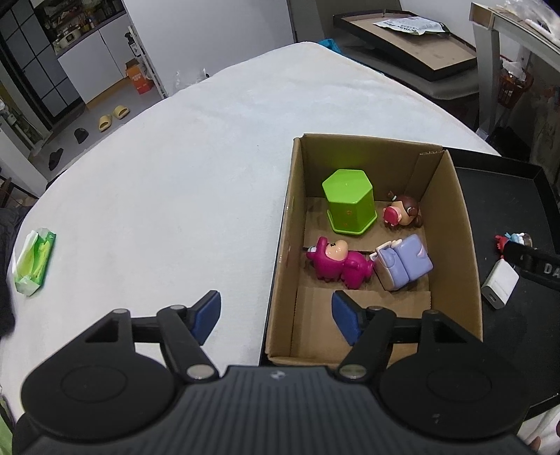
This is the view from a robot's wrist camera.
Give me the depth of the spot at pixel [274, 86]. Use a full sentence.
In this image, the depth of the spot at pixel [274, 86] is roughly 19.5 inches.

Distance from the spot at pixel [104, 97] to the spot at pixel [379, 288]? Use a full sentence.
A string stretched from the spot at pixel [379, 288] to the spot at pixel [104, 97] would measure 112.5 inches.

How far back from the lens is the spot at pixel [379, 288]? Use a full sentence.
Seen from the camera, the spot at pixel [379, 288] lies at a depth of 10.0 inches.

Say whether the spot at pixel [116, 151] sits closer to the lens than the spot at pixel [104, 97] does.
Yes

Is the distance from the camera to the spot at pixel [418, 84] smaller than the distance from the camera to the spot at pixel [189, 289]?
No

